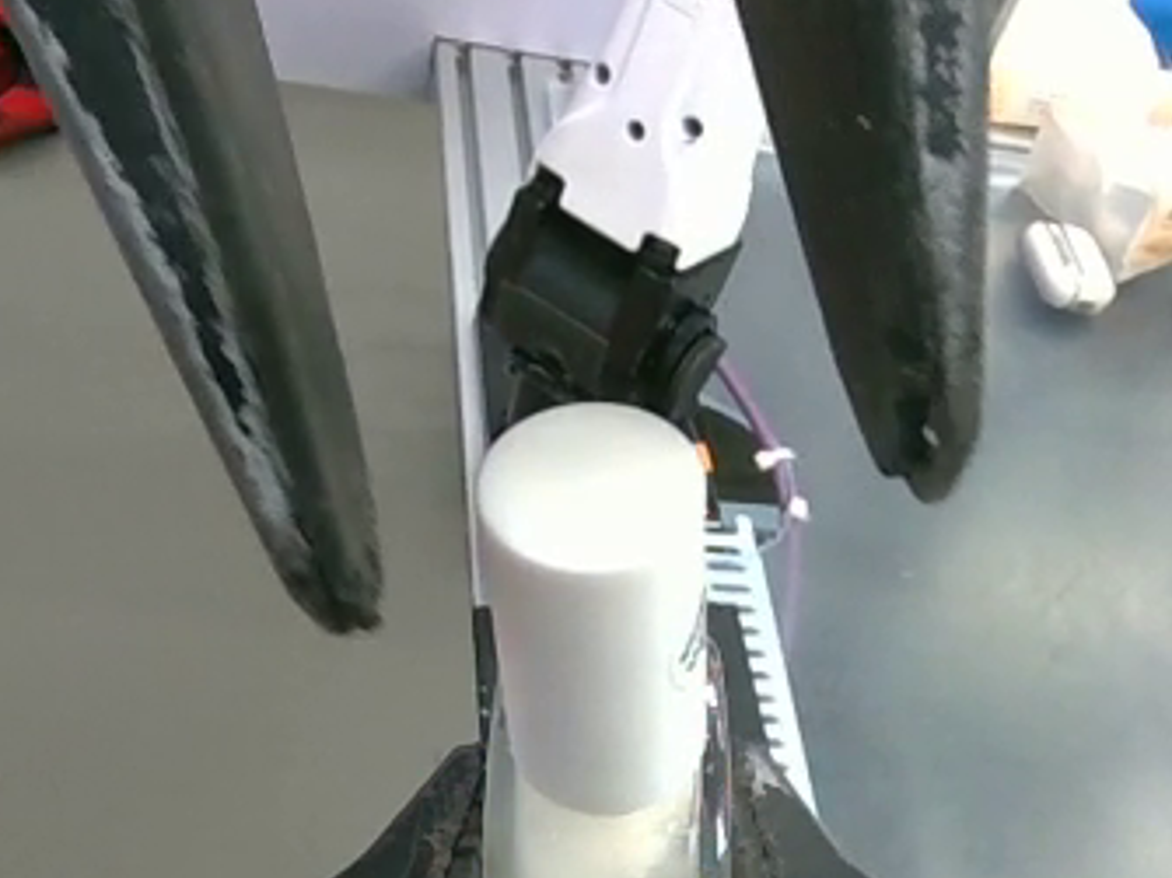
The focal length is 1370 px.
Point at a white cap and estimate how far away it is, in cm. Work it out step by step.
Pixel: (589, 494)
Opposite edges: (491, 608), (701, 608)
Apparent size = 701 − 491 = 210 px
True size ≈ 1.4 cm
Depth = focal length × true size ÷ apparent size = 1370 × 1.4 ÷ 210 = 9.1 cm
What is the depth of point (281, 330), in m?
0.080
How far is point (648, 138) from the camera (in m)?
0.445
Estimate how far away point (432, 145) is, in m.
0.717
